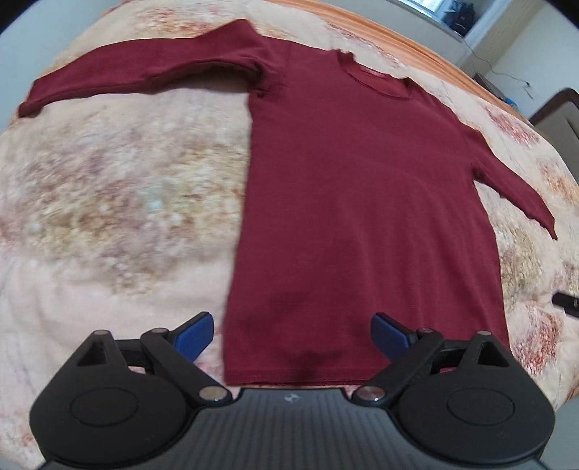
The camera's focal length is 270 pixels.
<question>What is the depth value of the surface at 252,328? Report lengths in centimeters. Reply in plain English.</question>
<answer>From the lens, the surface at 252,328 is about 21.1 centimeters away.</answer>
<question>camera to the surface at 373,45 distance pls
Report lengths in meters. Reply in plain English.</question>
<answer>Relative to the camera, the surface at 373,45 sits at a depth of 0.439 meters.</answer>
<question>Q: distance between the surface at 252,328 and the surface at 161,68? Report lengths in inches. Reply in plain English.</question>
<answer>The real-world distance between the surface at 252,328 and the surface at 161,68 is approximately 13.2 inches.</answer>
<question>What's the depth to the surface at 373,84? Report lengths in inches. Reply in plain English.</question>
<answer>The z-distance from the camera to the surface at 373,84 is 15.4 inches.</answer>
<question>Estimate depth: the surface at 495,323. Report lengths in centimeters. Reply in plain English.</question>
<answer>Seen from the camera, the surface at 495,323 lies at a depth of 29.8 centimeters.</answer>
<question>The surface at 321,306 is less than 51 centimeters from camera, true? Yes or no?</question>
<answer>yes</answer>
